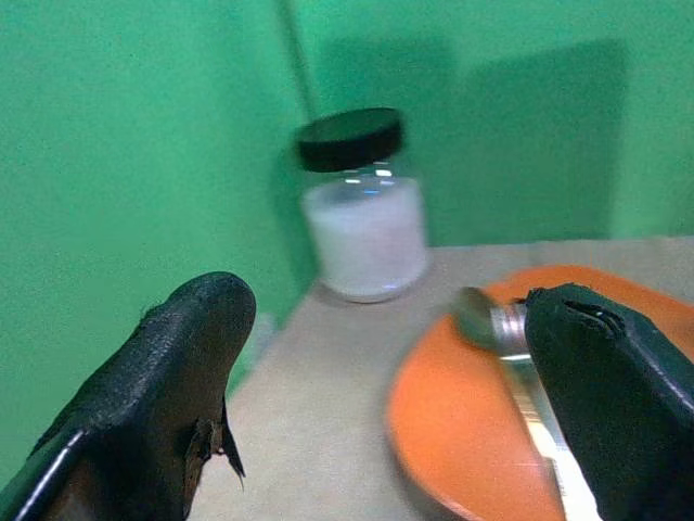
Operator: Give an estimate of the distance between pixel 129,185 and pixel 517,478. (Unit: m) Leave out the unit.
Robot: 0.279
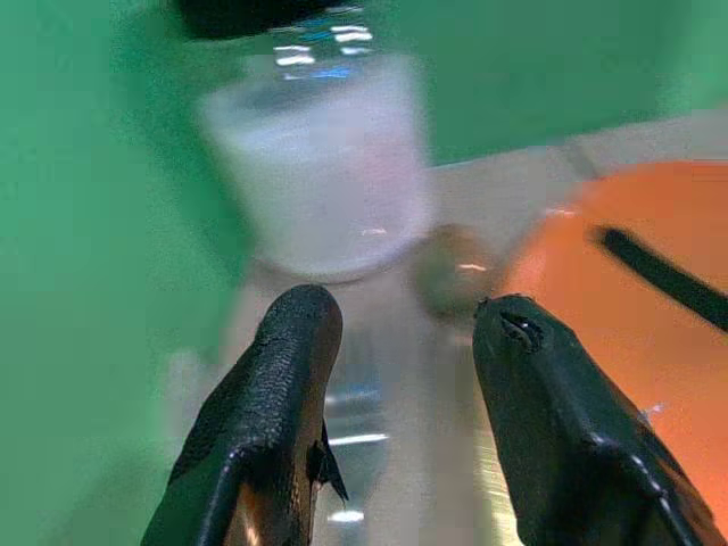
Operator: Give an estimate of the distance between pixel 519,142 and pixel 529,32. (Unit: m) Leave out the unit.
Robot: 0.071
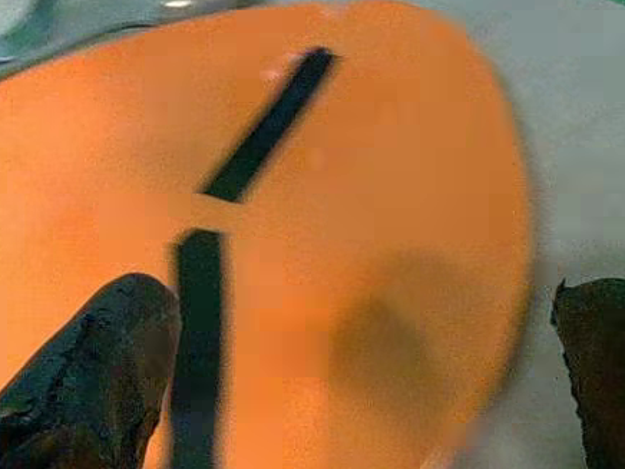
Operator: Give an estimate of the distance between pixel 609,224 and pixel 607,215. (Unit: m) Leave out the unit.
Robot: 0.003
